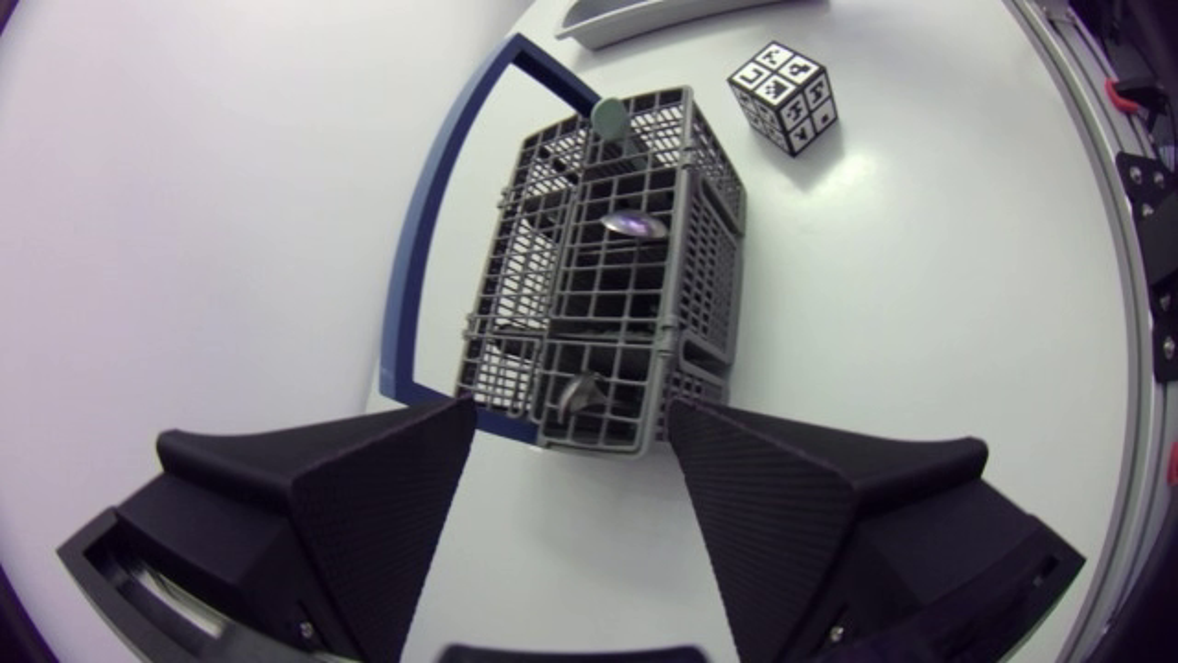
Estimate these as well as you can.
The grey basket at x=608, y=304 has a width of 17.6 centimetres.
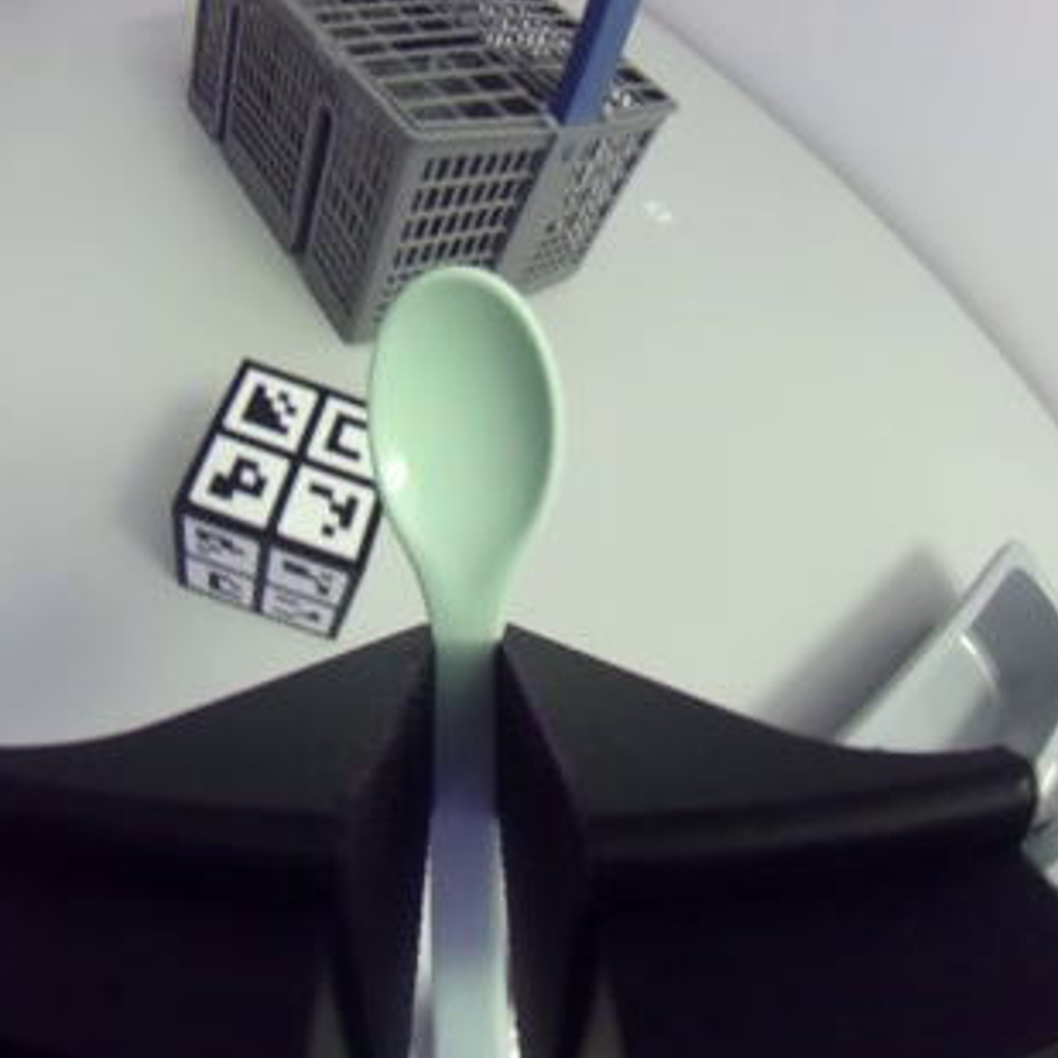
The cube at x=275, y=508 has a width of 5.9 centimetres.
